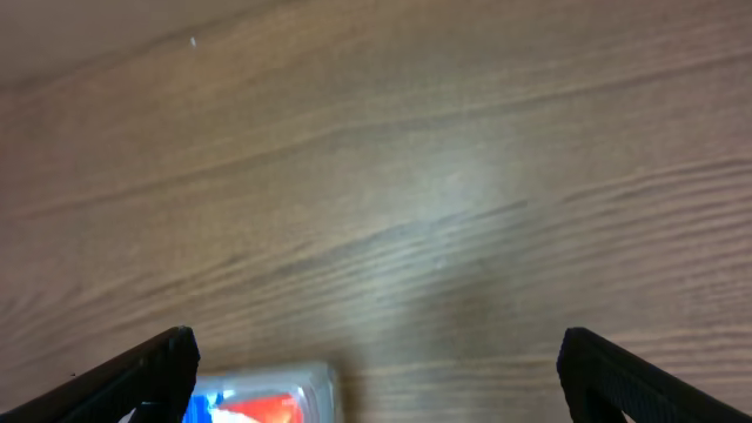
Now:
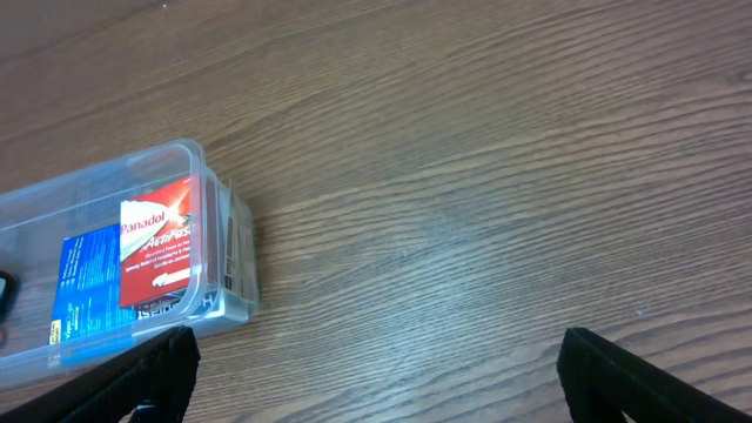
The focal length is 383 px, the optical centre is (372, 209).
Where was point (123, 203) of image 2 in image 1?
[214, 412]
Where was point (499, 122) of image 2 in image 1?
[621, 307]
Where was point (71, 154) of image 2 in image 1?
[111, 249]
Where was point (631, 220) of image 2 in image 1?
out of view
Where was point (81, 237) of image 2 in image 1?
hidden
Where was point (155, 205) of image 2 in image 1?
[252, 420]
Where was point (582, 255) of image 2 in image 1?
out of view
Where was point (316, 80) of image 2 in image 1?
[402, 203]
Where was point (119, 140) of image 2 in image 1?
[166, 241]
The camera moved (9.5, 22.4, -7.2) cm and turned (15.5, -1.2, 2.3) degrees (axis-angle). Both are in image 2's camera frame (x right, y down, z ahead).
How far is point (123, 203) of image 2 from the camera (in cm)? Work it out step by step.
Match in image 1: (214, 412)
Lens distortion: small
Corrected for the turn = (214, 412) rotated by (-15.5, 1.2, -2.3) degrees = (202, 577)
Shift in y = 577 − 203 = 374 px
Pixels from centre = 577 − 209 = 368 px
Depth = (focal length × move down − pixels from centre × move ahead) / shift = (383 × 22.4 − 368 × (-7.2)) / 374 = (8579.2 − (-2649.6)) / 374 = 11228.8 / 374 = 30.0 cm
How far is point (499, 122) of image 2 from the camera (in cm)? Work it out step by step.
Match in image 1: (621, 307)
Lens distortion: small
Corrected for the turn = (621, 307) rotated by (-15.5, 1.2, -2.3) degrees = (668, 419)
Shift in y = 419 − 122 = 297 px
Pixels from centre = 419 − 209 = 210 px
Depth = (focal length × move down − pixels from centre × move ahead) / shift = (383 × 22.4 − 210 × (-7.2)) / 297 = (8579.2 − (-1512)) / 297 = 10091.2 / 297 = 34.0 cm
